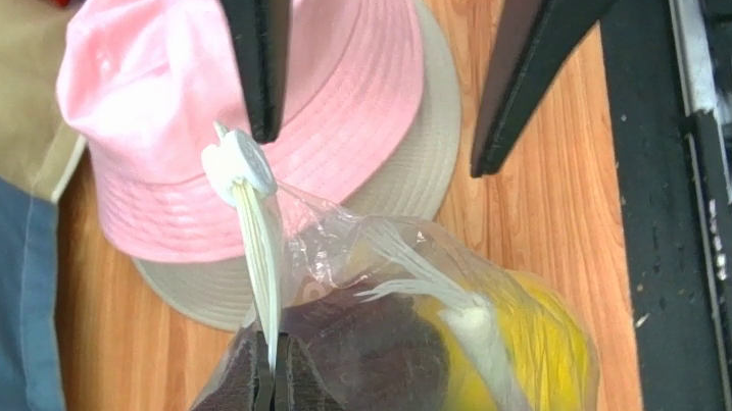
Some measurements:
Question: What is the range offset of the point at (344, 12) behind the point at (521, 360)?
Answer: 0.145m

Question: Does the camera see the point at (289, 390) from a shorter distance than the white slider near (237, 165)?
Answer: yes

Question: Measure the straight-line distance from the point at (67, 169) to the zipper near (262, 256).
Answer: 0.358m

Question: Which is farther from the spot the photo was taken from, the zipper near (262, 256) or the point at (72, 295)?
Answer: the point at (72, 295)

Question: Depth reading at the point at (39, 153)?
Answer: 0.426m

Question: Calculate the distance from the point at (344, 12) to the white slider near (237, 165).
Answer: 0.247m

